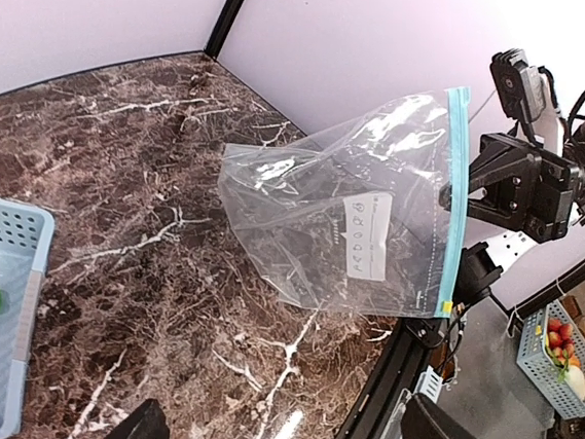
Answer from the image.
Q: Which sits closer to the camera, pixel x=239, y=296 or pixel x=284, y=116, in this frame?
A: Pixel x=239, y=296
Q: I'm wondering how far pixel x=291, y=64 is from pixel x=325, y=16.
A: 14.3 centimeters
Q: How far does pixel x=178, y=93 lie from the point of view of this shot?
A: 63.3 centimeters
Q: How far does pixel x=325, y=16 lie from the point of view of this shot?
A: 68.8 centimeters
Q: Pixel x=291, y=64 — depth?
A: 78.0 centimeters
Q: Distance, pixel x=528, y=22 to pixel x=178, y=93?
A: 68.8 centimeters
Q: Compute the depth of pixel x=528, y=22 in camera coordinates.
A: 48.3 centimeters
